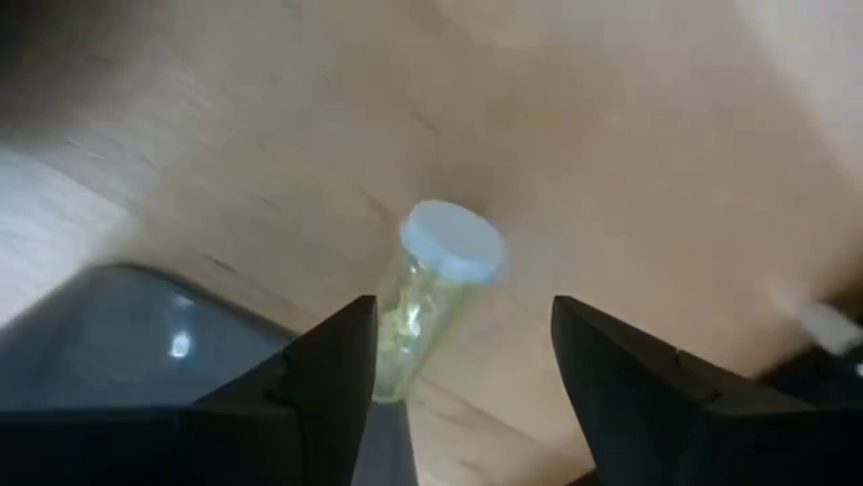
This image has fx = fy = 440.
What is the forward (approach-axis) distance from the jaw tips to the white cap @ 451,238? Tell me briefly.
Approximately 0.02 metres.
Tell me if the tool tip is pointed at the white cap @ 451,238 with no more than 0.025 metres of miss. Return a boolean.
true
